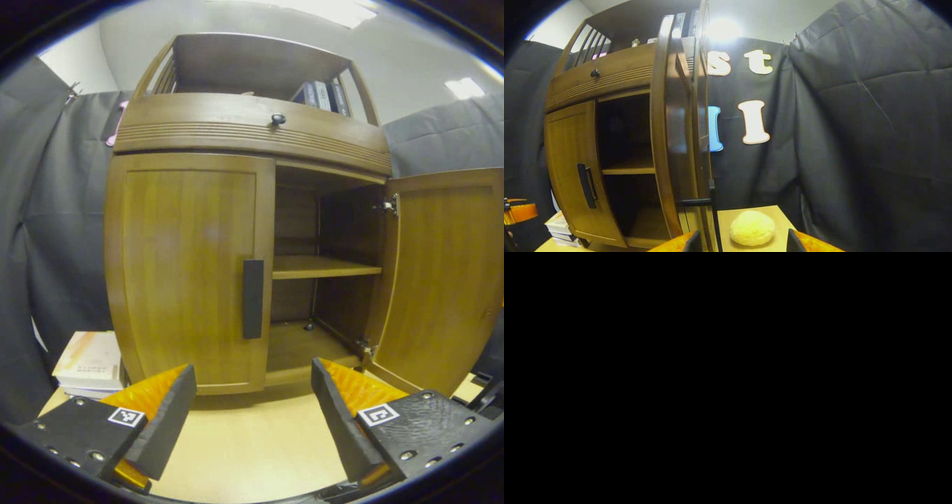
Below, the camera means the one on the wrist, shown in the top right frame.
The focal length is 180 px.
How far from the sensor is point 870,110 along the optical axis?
568 millimetres

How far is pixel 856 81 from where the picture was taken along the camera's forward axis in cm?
63.6

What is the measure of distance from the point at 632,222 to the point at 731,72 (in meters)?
1.28

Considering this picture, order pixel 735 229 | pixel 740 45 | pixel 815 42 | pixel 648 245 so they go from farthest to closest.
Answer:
pixel 740 45 > pixel 815 42 > pixel 735 229 > pixel 648 245

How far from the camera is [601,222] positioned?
376 millimetres

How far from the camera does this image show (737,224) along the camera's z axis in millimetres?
583

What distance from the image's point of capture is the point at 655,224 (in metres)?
0.57

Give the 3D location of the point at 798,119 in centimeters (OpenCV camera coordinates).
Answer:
(50.4, -6.9, 121.7)

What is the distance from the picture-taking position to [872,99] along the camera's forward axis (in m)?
0.55

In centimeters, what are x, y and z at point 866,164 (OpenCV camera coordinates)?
(60.8, 15.9, 58.2)

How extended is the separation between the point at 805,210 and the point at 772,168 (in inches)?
17.16

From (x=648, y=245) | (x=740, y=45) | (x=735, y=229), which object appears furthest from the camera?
(x=740, y=45)

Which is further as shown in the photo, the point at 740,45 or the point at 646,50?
the point at 740,45

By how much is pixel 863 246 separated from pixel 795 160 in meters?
0.84

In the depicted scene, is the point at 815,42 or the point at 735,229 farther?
the point at 815,42

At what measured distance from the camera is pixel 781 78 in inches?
54.25

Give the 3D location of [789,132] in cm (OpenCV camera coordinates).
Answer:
(46.1, 4.2, 128.3)

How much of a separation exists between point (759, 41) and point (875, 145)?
1348mm

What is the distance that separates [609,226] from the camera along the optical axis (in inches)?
14.93

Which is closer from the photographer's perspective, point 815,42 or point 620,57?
point 620,57

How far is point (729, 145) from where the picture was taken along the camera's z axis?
1.24 metres

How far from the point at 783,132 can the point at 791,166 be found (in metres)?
0.30

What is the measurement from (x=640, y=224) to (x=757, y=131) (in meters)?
1.01
